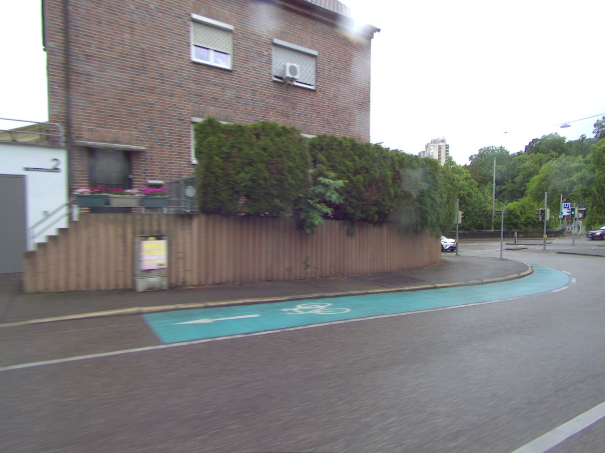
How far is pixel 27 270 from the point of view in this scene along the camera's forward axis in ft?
22.2

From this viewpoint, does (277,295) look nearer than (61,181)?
Yes

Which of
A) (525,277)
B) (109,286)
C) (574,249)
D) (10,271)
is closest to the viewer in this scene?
(109,286)

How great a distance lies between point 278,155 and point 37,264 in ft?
17.7

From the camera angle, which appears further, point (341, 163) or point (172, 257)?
point (341, 163)

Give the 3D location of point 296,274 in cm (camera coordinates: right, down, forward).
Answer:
(-17, 124, 1004)

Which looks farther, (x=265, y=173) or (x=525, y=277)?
(x=525, y=277)

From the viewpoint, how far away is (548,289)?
10.5 metres

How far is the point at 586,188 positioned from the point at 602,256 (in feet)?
113

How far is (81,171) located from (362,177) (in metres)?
7.36

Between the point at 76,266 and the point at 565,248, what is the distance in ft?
106

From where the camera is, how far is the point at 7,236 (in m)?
8.20

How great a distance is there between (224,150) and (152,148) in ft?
10.2

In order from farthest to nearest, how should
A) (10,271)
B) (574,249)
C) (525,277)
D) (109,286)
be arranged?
(574,249)
(525,277)
(10,271)
(109,286)

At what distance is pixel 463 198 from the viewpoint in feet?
155

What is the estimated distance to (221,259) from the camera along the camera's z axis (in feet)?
29.1

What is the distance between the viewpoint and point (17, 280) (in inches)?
295

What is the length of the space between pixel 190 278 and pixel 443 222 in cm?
1249

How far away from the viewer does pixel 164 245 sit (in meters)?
7.98

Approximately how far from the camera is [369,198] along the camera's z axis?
35.6ft

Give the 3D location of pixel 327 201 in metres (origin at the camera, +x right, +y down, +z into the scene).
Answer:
(0.67, -0.66, 10.13)

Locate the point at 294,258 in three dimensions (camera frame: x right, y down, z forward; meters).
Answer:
(-0.23, 0.82, 10.00)

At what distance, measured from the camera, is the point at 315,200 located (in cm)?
961
